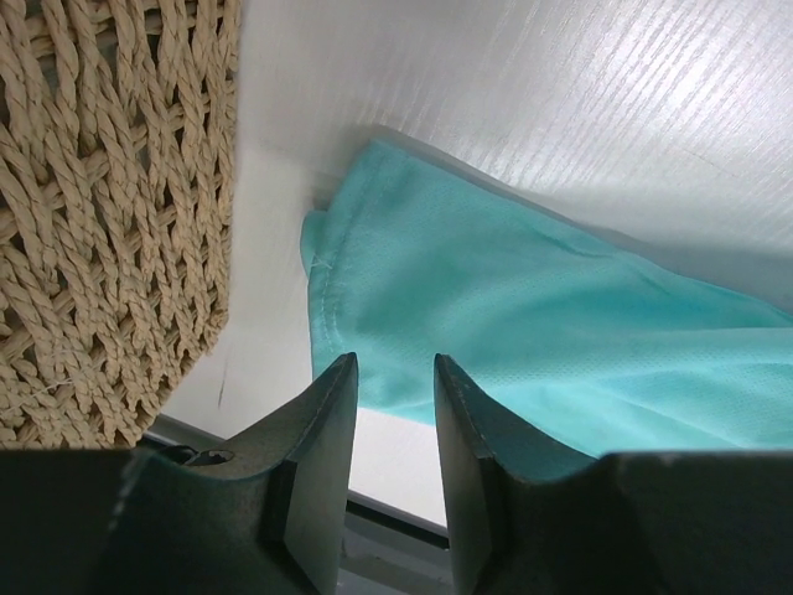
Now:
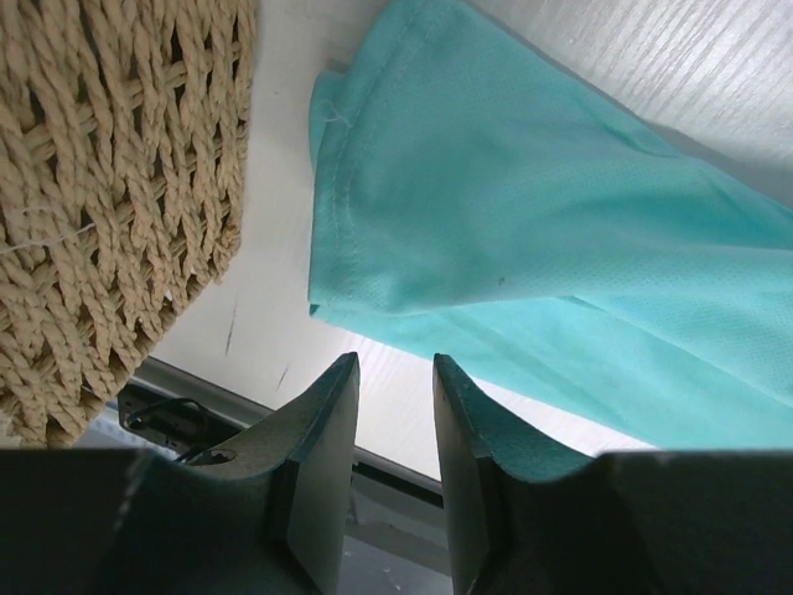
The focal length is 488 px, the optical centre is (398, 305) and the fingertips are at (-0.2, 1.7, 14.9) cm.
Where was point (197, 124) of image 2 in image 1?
[186, 243]
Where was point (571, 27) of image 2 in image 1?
[499, 162]
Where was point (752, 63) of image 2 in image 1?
[656, 171]
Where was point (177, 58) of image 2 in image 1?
[169, 203]
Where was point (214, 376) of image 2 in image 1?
[209, 426]
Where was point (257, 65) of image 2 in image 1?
[237, 183]
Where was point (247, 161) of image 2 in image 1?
[231, 256]
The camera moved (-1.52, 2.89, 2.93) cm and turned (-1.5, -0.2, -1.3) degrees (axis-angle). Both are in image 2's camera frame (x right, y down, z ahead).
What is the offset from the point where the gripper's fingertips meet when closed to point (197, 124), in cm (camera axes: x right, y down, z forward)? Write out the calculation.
Same point in image 1: (186, 243)
Lens distortion: small
With the camera's turn undone = (186, 243) rotated by (1.5, 0.2, 1.3) degrees = (189, 225)
Parallax in y = 225 - 124 = 101 px
Pixels from centre = 225 - 305 = -80 px
Depth = (focal length * move down - pixels from centre * move ahead) / parallax = (488 * 2.89 - (-80) * 2.93) / 101 = (1410.32 - (-234.4)) / 101 = 1644.72 / 101 = 16.3 cm
Right of the camera = (x - centre x) * depth / focal length = (197 - 398) * 16.3 / 488 = -6.7 cm
Down from the camera = (y - centre y) * depth / focal length = (124 - 305) * 16.3 / 488 = -6.0 cm
Offset = (right, down, depth) - fingertips = (-6.7, -6.0, 16.3) - (-0.2, 1.7, 14.9) = (-6.5, -7.7, 1.4) cm
Between the fingers? no
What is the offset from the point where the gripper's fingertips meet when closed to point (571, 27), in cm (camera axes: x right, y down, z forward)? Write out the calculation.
Same point in image 1: (499, 162)
Lens distortion: small
With the camera's turn undone = (499, 162) rotated by (1.5, 0.2, 1.3) degrees = (505, 150)
Parallax in y = 150 - 27 = 123 px
Pixels from centre = 150 - 305 = -155 px
Depth = (focal length * move down - pixels from centre * move ahead) / parallax = (488 * 2.89 - (-155) * 2.93) / 123 = (1410.32 - (-454.15)) / 123 = 1864.47 / 123 = 15.2 cm
Right of the camera = (x - centre x) * depth / focal length = (571 - 398) * 15.2 / 488 = 5.4 cm
Down from the camera = (y - centre y) * depth / focal length = (27 - 305) * 15.2 / 488 = -8.7 cm
Offset = (right, down, depth) - fingertips = (5.4, -8.7, 15.2) - (-0.2, 1.7, 14.9) = (5.6, -10.4, 0.3) cm
Between the fingers? no
